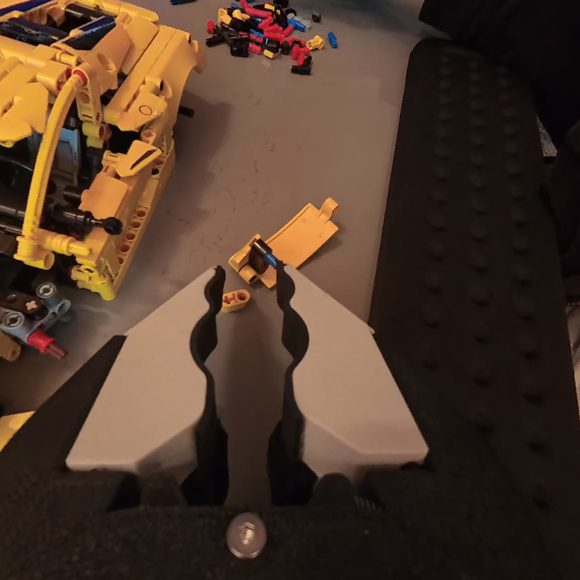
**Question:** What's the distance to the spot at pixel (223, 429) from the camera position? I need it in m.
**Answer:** 0.146 m

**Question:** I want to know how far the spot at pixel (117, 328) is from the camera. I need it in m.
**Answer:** 0.154 m

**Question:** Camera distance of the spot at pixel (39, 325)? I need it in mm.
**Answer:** 129 mm

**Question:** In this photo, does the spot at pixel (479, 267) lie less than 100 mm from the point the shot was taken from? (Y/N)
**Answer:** N

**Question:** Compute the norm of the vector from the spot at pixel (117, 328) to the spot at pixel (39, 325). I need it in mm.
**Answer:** 33 mm

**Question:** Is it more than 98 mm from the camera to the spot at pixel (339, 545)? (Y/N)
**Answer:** N

